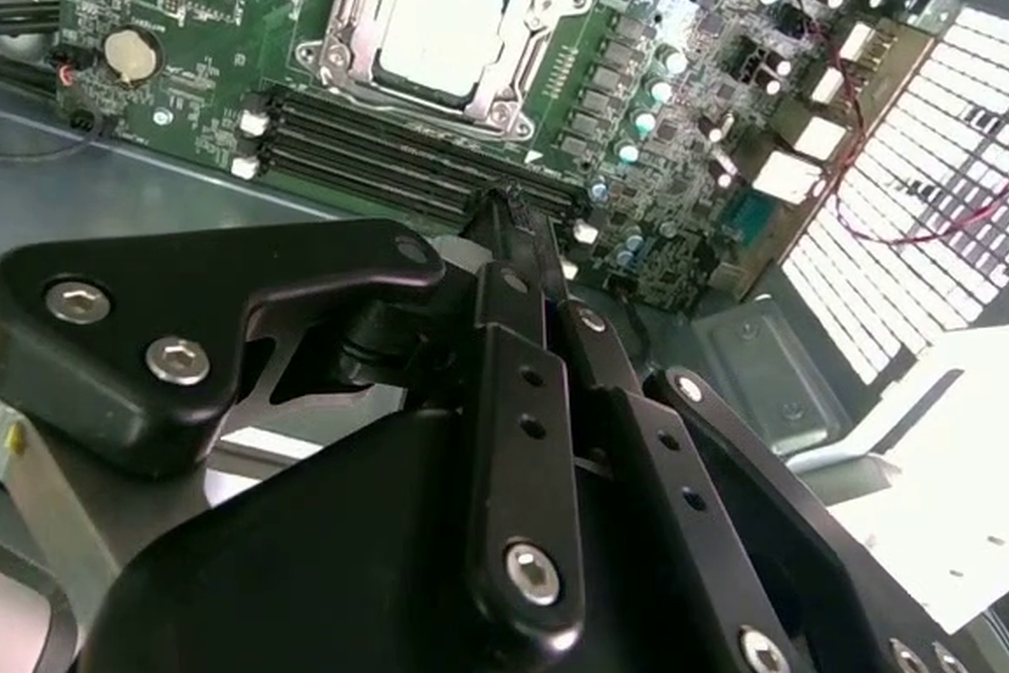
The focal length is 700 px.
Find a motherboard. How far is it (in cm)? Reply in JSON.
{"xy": [359, 39], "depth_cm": 27.4}
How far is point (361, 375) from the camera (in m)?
0.11
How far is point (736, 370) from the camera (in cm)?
26.6
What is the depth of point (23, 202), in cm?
25.3
